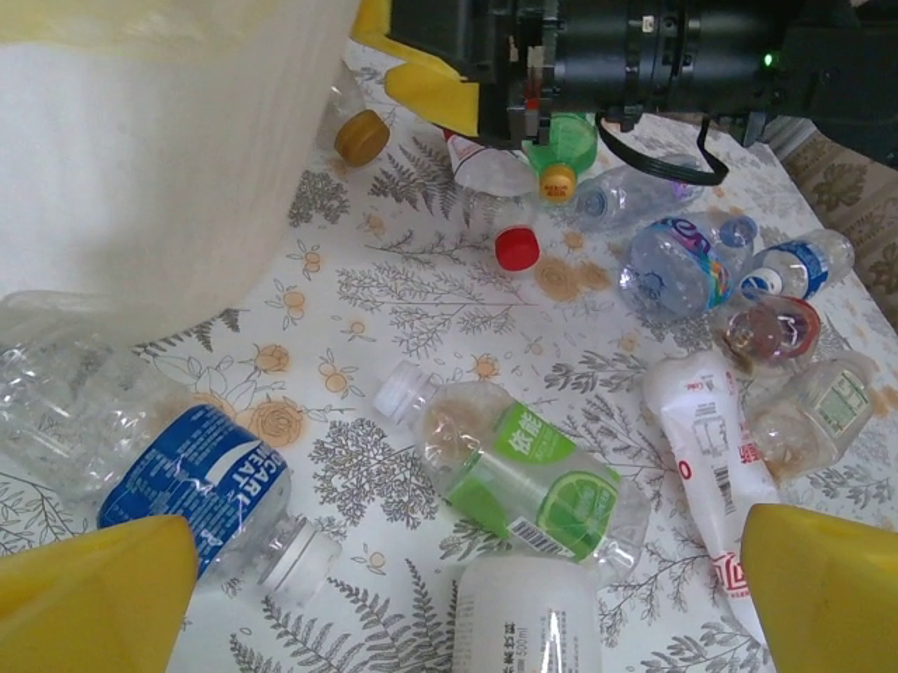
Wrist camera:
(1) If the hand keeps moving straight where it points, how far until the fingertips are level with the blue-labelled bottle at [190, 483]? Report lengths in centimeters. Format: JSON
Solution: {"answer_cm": 9.2}
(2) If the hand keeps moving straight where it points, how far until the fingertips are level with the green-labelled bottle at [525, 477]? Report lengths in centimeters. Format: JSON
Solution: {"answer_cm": 14.9}
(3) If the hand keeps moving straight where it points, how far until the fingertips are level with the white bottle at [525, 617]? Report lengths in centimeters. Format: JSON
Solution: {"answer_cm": 8.4}
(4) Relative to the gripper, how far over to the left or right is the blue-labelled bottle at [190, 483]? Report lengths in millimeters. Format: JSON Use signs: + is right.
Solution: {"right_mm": -103}
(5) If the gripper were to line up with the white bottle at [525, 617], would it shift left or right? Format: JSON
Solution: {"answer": "right"}
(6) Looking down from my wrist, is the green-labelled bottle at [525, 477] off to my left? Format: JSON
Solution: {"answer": false}
